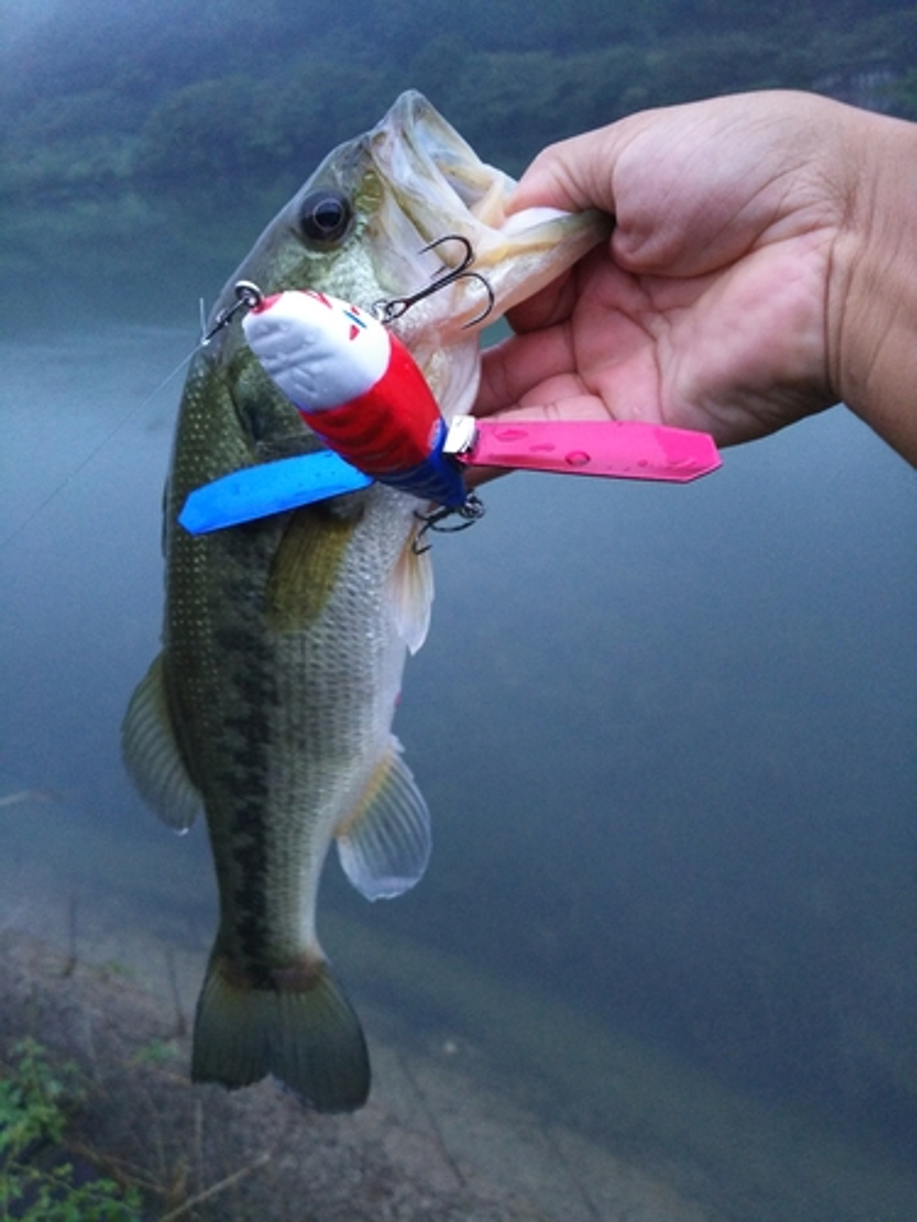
What is the distance between the pink lure blade near x=585, y=448 and the blue lure blade near x=270, y=490, measured point to point? In metres, please. Leave out the unit. 0.093
Which is farther out, the blue lure blade near x=270, y=490 or the fishing lure near x=404, y=421? blue lure blade
Along the viewing direction, how far away is the pink lure blade near x=585, y=448? In metres, please. Leave out the unit. 0.382
What's the distance to the spot at pixel x=392, y=600 from the camera position? In metres, please. Leave out the unit. 0.458
Using depth, how far is the fishing lure near x=404, y=421 from the spot at pixel x=324, y=1030? In metres, please. Leave out the unit. 0.260
Measure the spot at pixel x=324, y=609 to the spot at pixel x=392, y=600, straight line. In metres, please. Leave out the unit. 0.024
